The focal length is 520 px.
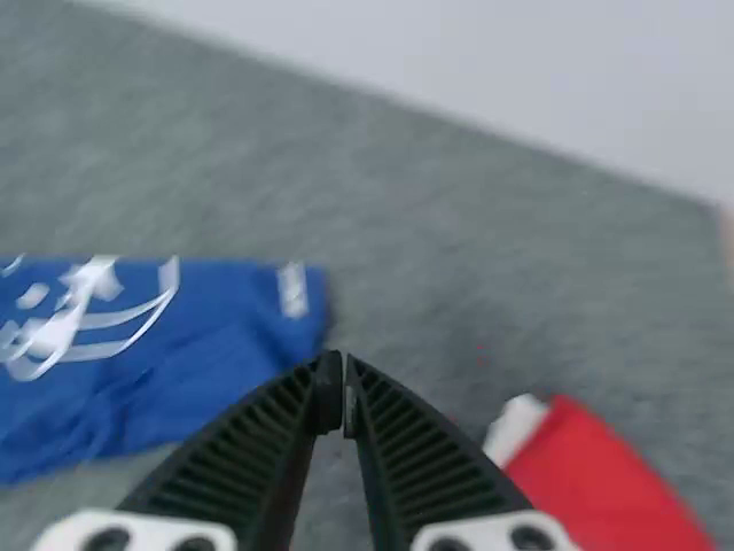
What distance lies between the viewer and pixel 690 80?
43.0 cm

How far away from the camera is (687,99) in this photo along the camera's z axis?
1.465 feet

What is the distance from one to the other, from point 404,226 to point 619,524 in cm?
26.0

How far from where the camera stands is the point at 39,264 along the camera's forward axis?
0.346m

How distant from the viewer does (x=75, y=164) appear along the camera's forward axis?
15.05 inches

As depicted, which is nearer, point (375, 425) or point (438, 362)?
point (375, 425)

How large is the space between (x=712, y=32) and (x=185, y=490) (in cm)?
46.9

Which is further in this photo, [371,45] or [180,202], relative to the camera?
[371,45]

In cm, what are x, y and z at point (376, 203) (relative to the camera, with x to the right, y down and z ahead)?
(-0.1, -6.2, 44.0)

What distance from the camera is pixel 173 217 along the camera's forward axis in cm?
38.6

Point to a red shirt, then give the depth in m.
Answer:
[596,481], 0.318 m

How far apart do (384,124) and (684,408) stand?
360 millimetres

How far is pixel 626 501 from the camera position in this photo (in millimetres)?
318

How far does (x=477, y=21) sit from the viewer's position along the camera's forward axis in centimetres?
41.6

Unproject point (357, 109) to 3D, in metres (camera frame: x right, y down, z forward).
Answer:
(-0.019, -0.153, 0.477)

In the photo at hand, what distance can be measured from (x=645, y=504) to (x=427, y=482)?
30.0 cm

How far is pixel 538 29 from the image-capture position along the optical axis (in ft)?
1.355

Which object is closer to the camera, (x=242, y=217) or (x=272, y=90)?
(x=242, y=217)

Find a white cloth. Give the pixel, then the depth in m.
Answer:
[516,425], 0.345 m
